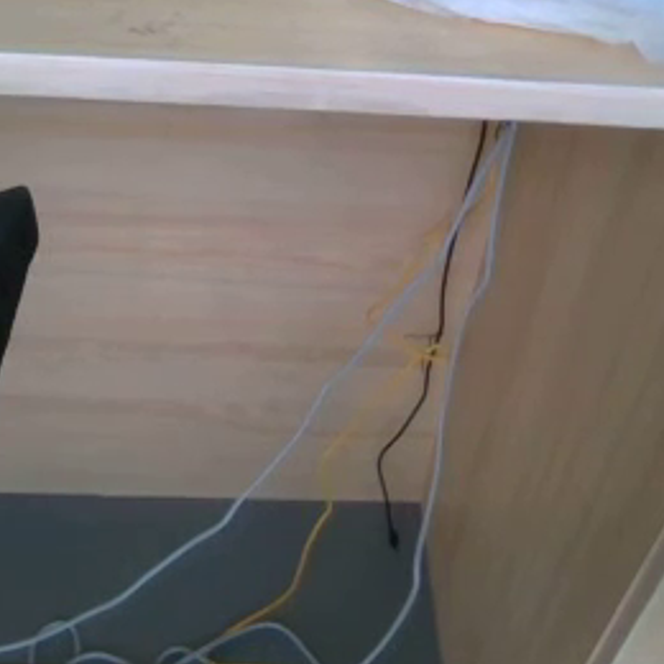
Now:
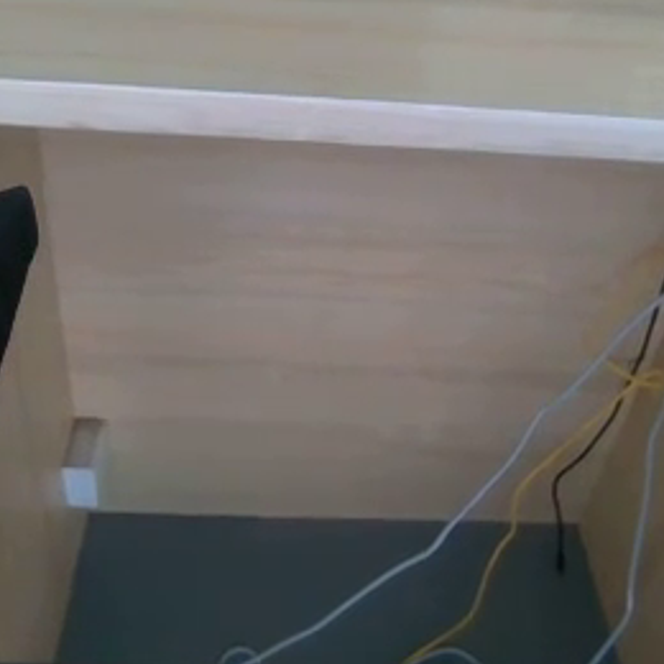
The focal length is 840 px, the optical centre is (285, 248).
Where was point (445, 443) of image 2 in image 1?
[266, 417]
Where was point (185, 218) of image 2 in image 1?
out of view
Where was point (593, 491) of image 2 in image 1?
[421, 470]
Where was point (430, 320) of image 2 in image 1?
[223, 292]
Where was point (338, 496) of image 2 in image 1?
[173, 469]
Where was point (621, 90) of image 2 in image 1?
[13, 26]
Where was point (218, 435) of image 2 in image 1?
[43, 404]
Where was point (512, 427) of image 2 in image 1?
[328, 403]
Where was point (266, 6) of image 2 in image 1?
out of view
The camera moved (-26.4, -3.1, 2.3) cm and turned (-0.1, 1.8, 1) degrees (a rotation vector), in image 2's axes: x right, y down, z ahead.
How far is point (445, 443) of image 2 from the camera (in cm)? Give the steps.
Match in image 1: (266, 417)
Lens distortion: small
Corrected for the turn = (266, 417) rotated by (0.1, -1.8, -1) degrees = (243, 416)
Disparity in x = 243 − 445 = -202 px
Pixels from centre = 243 − 285 = -42 px
Depth = (focal length × move right − pixels from centre × move ahead) ÷ disparity = (840 × (-26.4) − (-42) × 2.3) ÷ (-202) = (-22176 − (-96.6)) ÷ (-202) = -22079.4 ÷ (-202) = 109.3 cm
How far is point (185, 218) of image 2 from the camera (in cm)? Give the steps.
Match in image 1: out of view, so can't triangulate
Depth by eye ≈ 84.6 cm
